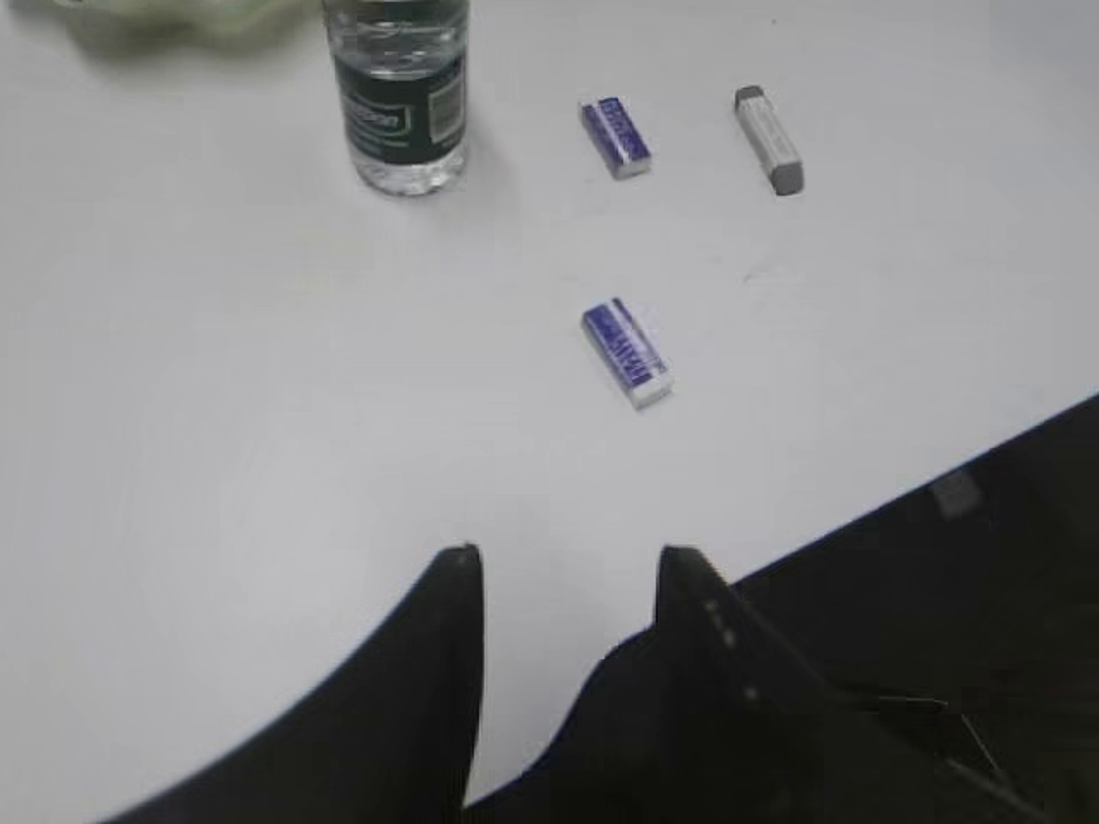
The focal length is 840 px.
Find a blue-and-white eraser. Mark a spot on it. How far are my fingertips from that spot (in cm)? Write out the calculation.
Where the fingertips would meet: at (565, 603), depth ≈ 12.0 cm
Blue-and-white eraser: at (643, 373), depth ≈ 37.0 cm
Ahead = object depth - fingertip depth = 37.0 - 12.0 = 25.0 cm
Right of the fingertips ≈ 3.9 cm
Down from the fingertips ≈ -3.5 cm
Straight-line distance = sqrt(ahead^2 + right^2 + down^2) = sqrt(25.0^2 + 3.9^2 + (-3.5)^2) = 25.5 cm
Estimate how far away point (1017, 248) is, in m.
0.431
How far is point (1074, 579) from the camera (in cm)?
103.3
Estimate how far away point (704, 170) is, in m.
0.436
